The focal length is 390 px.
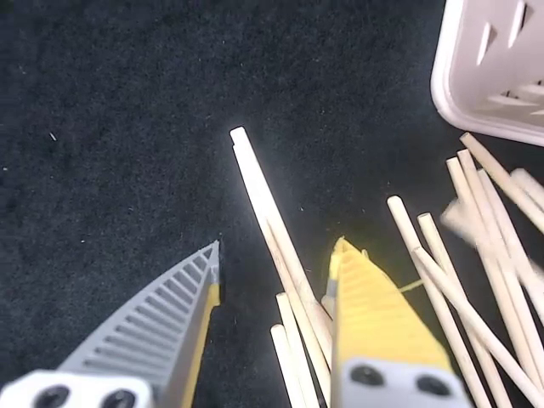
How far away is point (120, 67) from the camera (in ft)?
0.528

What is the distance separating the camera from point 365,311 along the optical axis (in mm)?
106

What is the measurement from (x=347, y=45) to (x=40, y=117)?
0.430 feet

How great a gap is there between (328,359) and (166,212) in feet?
0.295

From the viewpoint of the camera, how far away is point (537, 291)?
164 mm

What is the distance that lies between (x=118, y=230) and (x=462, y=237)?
14.5 cm

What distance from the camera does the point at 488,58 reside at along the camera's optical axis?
13.2 cm

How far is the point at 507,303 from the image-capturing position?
0.164 meters

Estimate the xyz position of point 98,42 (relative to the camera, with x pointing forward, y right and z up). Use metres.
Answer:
(0.161, -0.068, 0.065)

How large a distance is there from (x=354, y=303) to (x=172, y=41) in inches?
4.94

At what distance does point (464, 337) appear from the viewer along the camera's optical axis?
0.546 feet

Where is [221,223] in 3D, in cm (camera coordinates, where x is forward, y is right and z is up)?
(16.2, -1.7, -1.1)

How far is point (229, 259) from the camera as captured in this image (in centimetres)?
16.2

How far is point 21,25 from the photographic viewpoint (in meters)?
0.160

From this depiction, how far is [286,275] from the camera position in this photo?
15.9cm

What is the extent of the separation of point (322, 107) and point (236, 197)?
0.052m

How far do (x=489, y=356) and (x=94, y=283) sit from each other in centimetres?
17.0

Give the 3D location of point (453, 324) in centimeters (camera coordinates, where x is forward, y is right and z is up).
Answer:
(16.4, 8.1, -5.3)
